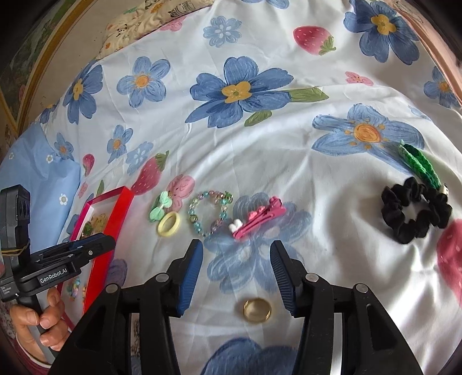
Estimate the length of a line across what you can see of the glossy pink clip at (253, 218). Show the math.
Real span ≈ 5.7 cm
Opposite edges: (231, 231), (281, 203)
Span in pixels = sqrt((281 - 231)^2 + (231 - 203)^2) = 57 px
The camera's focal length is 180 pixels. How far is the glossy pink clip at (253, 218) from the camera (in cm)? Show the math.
Distance from the camera = focal length * real span / span in pixels = 180 * 5.7 / 57 = 18.0 cm
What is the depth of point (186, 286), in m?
0.077
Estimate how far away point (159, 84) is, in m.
0.407
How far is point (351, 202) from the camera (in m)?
0.143
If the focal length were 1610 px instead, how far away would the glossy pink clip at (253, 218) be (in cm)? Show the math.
Distance from the camera = focal length * real span / span in pixels = 1610 * 5.7 / 57 = 161.0 cm
